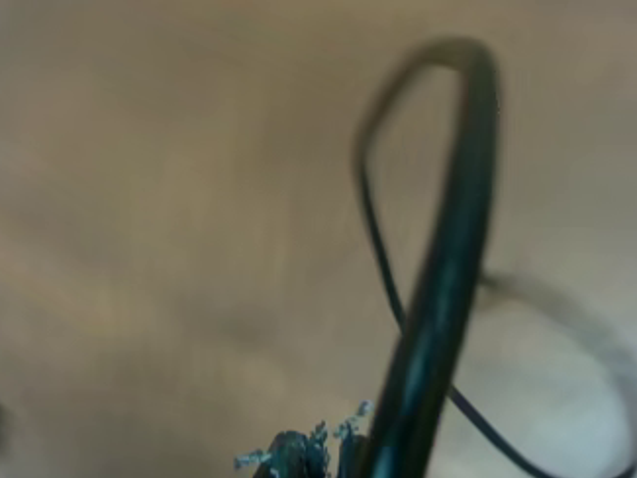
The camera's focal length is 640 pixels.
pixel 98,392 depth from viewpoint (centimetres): 48.1
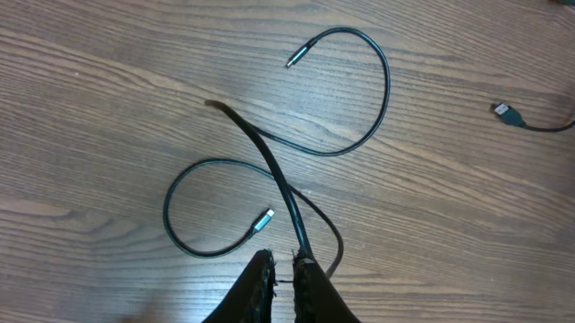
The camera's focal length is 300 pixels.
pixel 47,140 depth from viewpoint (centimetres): 30.2
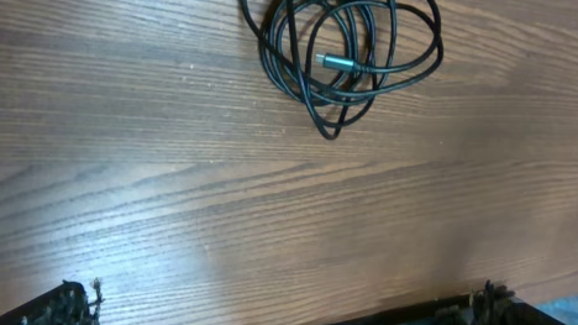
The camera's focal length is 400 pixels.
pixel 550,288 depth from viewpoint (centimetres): 67.8
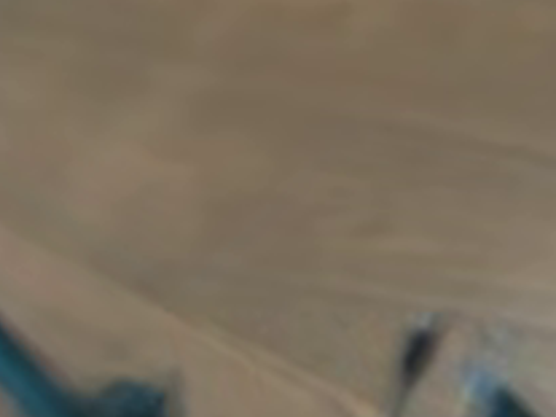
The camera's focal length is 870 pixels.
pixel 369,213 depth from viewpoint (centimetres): 65.9
